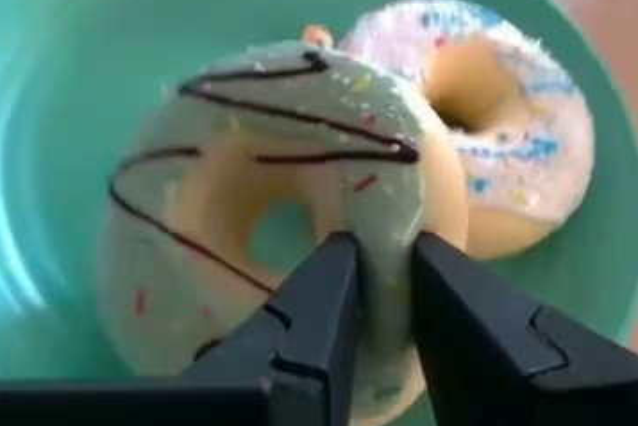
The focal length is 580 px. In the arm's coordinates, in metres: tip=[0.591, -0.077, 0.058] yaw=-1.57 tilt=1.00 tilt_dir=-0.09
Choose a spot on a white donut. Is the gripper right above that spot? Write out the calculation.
White donut: pixel (495, 145)
Spot straight below the gripper: (391, 255)
Offset right in the picture ≈ 0.031 m
Offset up in the picture ≈ 0.038 m
Picture right, in the arm's axes = (cos(yaw), sin(yaw)) = (cos(-1.57), sin(-1.57)) = (0.001, -1.000)
Picture up, in the arm's axes = (-sin(yaw), cos(yaw)) = (1.000, 0.001)
Move = offset right * picture right + offset up * picture up = 0.031 * (0.001, -1.000) + 0.038 * (1.000, 0.001) = (0.038, -0.031) m
Goal = tip + move = (0.591, -0.077) + (0.038, -0.031) = (0.629, -0.108) m
Length of the move = sqrt(0.038^2 + (-0.031)^2) = 0.049 m
Lined up (within 0.02 m)? 0.049 >= 0.02, so no
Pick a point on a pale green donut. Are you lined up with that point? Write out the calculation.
Pale green donut: pixel (263, 217)
Spot straight below the gripper: (391, 255)
Offset right in the picture ≈ -0.024 m
Offset up in the picture ≈ 0.010 m
Picture right, in the arm's axes = (cos(yaw), sin(yaw)) = (cos(-1.57), sin(-1.57)) = (0.001, -1.000)
Picture up, in the arm's axes = (-sin(yaw), cos(yaw)) = (1.000, 0.001)
Move = offset right * picture right + offset up * picture up = -0.024 * (0.001, -1.000) + 0.010 * (1.000, 0.001) = (0.010, 0.024) m
Goal = tip + move = (0.591, -0.077) + (0.010, 0.024) = (0.601, -0.053) m
Length of the move = sqrt(0.010^2 + 0.024^2) = 0.026 m
Lined up (within 0.02 m)? 0.026 >= 0.02, so no
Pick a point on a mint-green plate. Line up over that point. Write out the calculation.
Mint-green plate: pixel (22, 67)
Spot straight below the gripper: (391, 255)
Offset right in the picture ≈ -0.096 m
Offset up in the picture ≈ 0.068 m
Picture right, in the arm's axes = (cos(yaw), sin(yaw)) = (cos(-1.57), sin(-1.57)) = (0.001, -1.000)
Picture up, in the arm's axes = (-sin(yaw), cos(yaw)) = (1.000, 0.001)
Move = offset right * picture right + offset up * picture up = -0.096 * (0.001, -1.000) + 0.068 * (1.000, 0.001) = (0.068, 0.096) m
Goal = tip + move = (0.591, -0.077) + (0.068, 0.096) = (0.659, 0.019) m
Length of the move = sqrt(0.068^2 + 0.096^2) = 0.118 m
Already lined up (within 0.02 m)? 0.118 >= 0.02, so no
